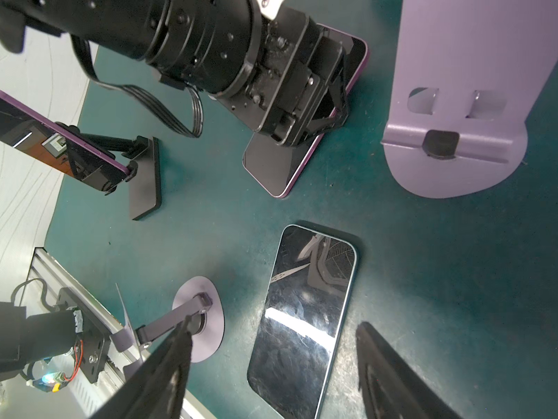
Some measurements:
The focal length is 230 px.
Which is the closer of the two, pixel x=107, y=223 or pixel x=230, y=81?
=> pixel x=230, y=81
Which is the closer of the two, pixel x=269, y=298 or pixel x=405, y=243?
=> pixel x=405, y=243
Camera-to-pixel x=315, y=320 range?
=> ~198 mm
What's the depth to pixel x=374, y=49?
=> ~214 mm
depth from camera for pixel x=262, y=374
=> ~217 mm
